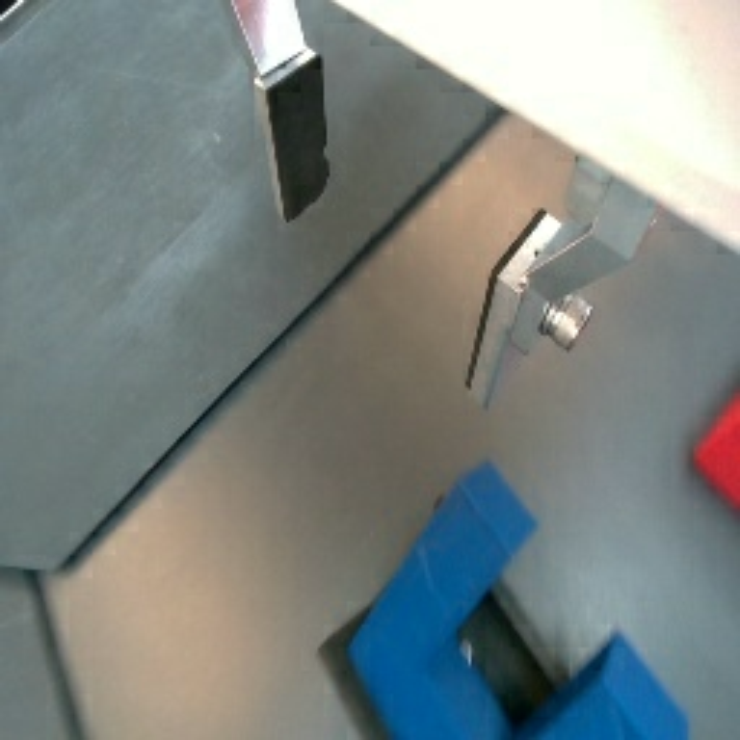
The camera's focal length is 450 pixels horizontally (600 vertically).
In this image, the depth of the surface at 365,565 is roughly 27 cm.
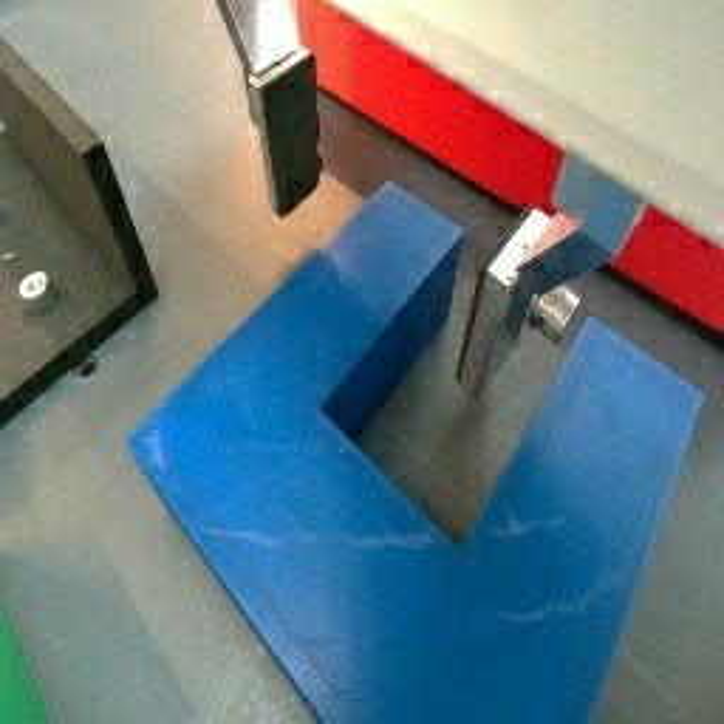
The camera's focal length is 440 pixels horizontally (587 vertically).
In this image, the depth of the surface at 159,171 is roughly 20 cm.
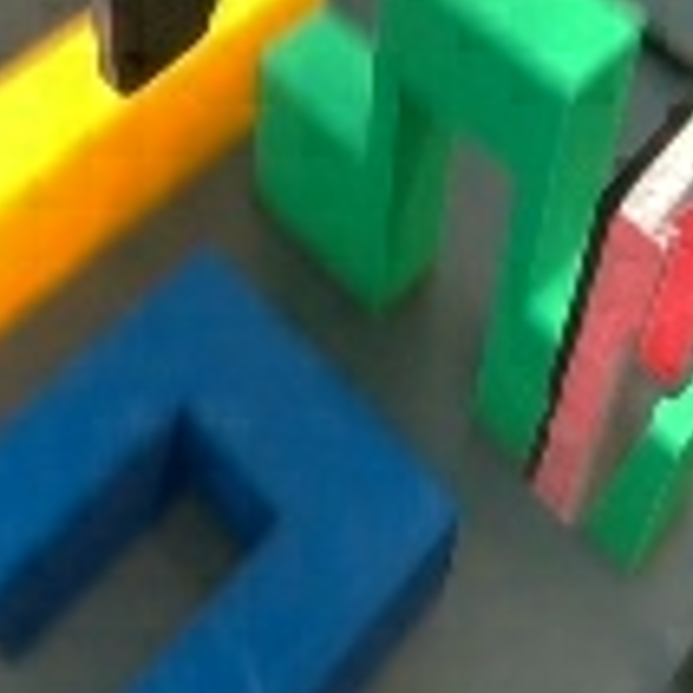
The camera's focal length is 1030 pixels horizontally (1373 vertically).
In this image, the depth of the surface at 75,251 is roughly 34 cm.
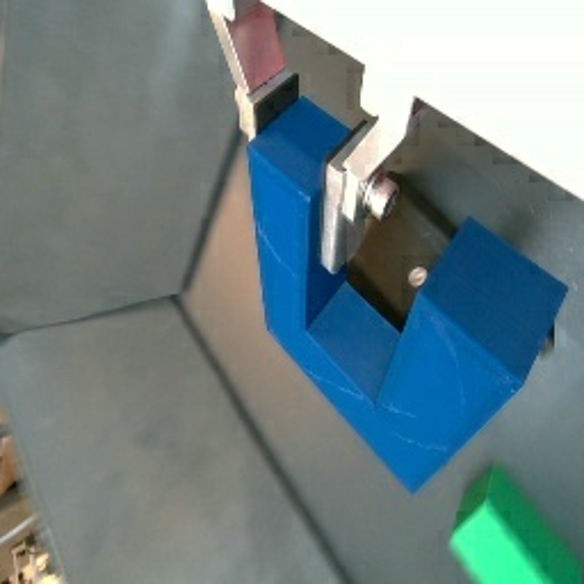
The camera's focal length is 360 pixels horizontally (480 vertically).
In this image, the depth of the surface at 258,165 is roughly 13 cm.
